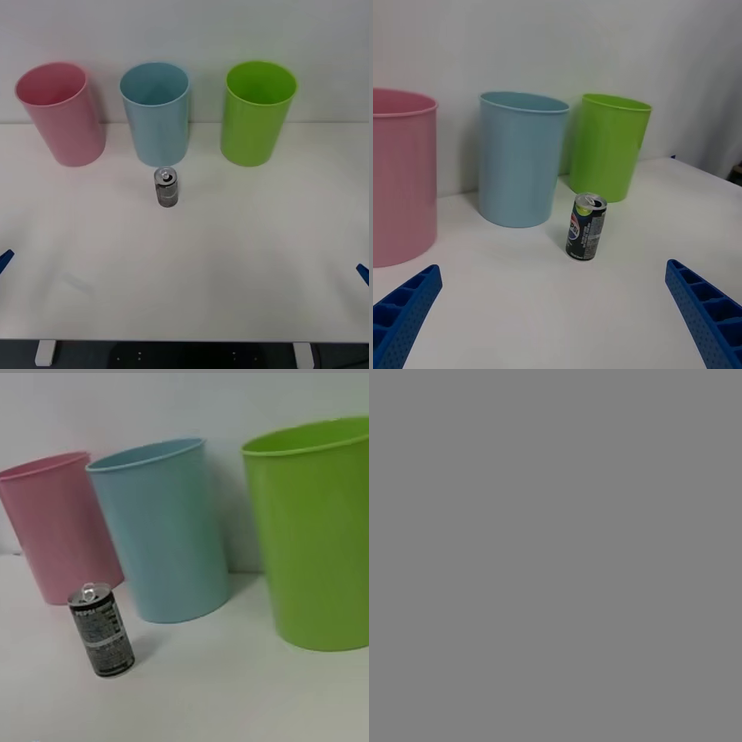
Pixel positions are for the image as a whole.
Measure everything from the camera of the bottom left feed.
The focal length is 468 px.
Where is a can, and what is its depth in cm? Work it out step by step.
Position in the image: (99, 631)
Edges: (85, 584), (117, 675)
Apparent size = sqrt((117 - 85)^2 + (675 - 584)^2) = 96 px
Actual size: about 11.5 cm
Distance = focal length * actual size / apparent size = 468 * 11.5 / 96 = 56.1 cm
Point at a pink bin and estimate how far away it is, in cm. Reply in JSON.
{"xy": [52, 526], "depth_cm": 72.7}
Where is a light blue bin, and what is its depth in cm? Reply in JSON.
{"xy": [166, 529], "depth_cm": 59.3}
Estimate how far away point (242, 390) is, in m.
0.605
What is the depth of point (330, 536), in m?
0.453
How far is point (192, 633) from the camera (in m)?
0.621
